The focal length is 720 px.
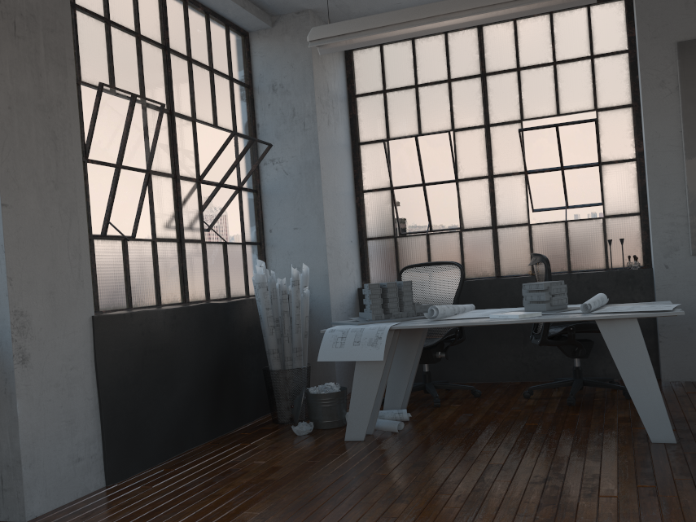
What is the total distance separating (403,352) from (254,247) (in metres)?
1.74

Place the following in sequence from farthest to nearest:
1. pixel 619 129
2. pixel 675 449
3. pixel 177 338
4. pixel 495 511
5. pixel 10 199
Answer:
pixel 619 129 → pixel 177 338 → pixel 675 449 → pixel 10 199 → pixel 495 511

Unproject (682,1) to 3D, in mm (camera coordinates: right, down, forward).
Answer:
(2570, -1993, 5573)

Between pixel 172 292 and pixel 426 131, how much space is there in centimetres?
290

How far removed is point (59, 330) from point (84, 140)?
1.23 metres

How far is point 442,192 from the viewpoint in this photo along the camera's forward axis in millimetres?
6595

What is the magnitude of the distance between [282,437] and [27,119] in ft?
7.97

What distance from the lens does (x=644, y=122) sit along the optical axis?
567 centimetres

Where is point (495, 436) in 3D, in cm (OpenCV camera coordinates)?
(87, 104, 424)

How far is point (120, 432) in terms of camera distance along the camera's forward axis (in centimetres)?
390

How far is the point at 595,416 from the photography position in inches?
180

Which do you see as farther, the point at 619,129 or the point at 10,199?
the point at 619,129

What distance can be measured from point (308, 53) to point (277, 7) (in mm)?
432

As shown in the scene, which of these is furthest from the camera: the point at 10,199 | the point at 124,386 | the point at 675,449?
the point at 124,386

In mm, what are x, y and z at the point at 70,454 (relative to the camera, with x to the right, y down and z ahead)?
(-1378, 963, 3573)

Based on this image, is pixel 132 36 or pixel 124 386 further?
pixel 132 36

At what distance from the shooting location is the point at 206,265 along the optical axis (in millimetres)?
5363

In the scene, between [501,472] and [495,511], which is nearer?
[495,511]

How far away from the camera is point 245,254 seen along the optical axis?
5.94m

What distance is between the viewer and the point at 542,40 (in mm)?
6249

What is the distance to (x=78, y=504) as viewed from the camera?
3.50 metres

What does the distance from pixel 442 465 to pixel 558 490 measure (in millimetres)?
708

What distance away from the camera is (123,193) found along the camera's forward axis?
4640mm
